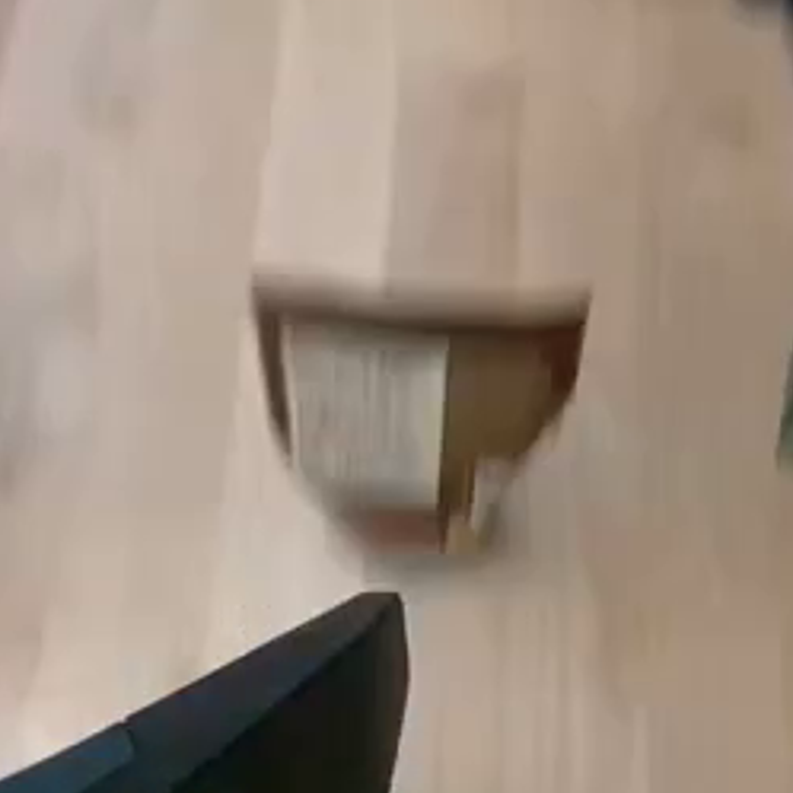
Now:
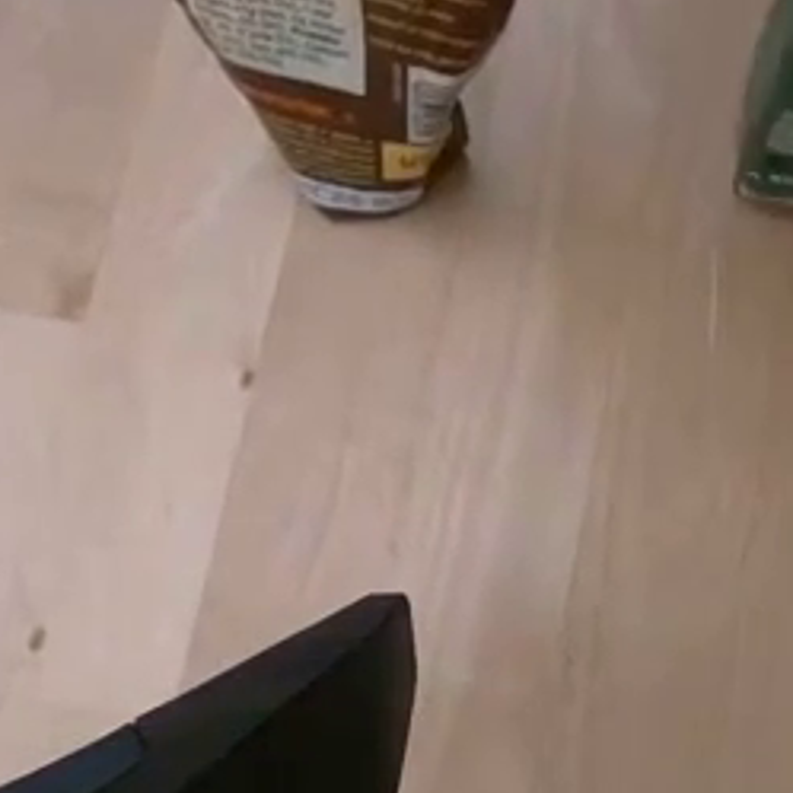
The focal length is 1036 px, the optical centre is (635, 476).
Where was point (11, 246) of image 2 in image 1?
[122, 653]
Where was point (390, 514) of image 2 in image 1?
out of view
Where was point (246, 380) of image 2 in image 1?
hidden
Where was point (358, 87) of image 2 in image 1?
[434, 489]
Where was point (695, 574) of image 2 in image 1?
out of view
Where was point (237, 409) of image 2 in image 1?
hidden
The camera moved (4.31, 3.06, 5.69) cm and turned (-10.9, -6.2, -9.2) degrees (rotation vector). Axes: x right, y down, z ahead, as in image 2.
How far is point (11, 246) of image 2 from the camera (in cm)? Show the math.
Same point in image 1: (122, 653)
Lens distortion: too large to triangulate
Depth ~ 27.1 cm
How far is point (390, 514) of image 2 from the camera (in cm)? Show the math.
Same point in image 1: out of view, so can't triangulate
Depth ~ 27.3 cm
